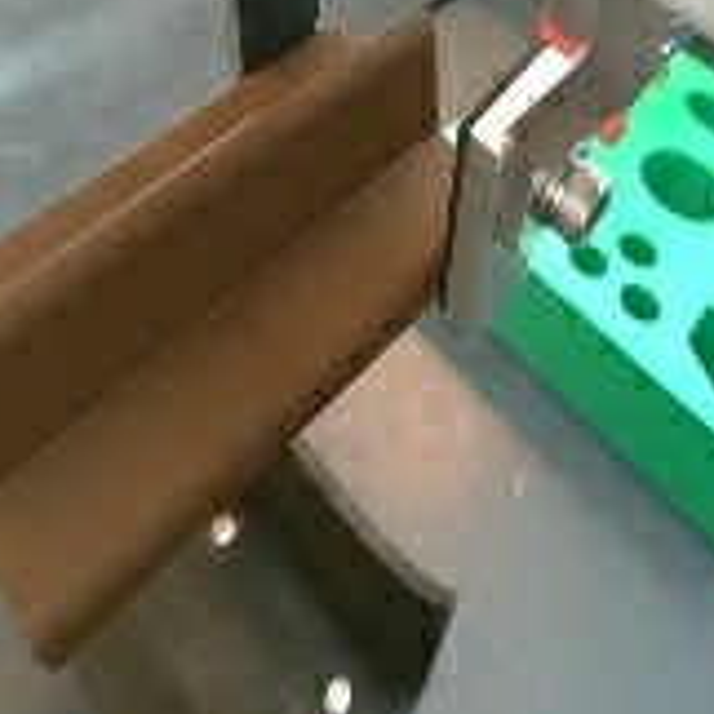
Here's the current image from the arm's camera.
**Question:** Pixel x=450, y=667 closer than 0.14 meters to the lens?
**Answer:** No

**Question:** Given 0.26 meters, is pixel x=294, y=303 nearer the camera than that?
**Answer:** Yes

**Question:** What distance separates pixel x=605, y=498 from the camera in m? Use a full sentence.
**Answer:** Looking through the camera, pixel x=605, y=498 is about 0.363 meters away.

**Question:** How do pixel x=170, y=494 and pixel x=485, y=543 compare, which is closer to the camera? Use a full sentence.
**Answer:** Looking at pixel x=170, y=494 and pixel x=485, y=543, the camera sits closer to pixel x=170, y=494.

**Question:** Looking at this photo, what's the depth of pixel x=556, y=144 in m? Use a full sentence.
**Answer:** Measured from the camera, pixel x=556, y=144 is 0.108 meters away.

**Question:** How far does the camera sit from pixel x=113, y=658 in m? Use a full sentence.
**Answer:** Pixel x=113, y=658 has a depth from the camera of 0.268 meters.

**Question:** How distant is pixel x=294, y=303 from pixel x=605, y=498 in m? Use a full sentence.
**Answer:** distance from pixel x=605, y=498 to pixel x=294, y=303 is roughly 0.275 meters

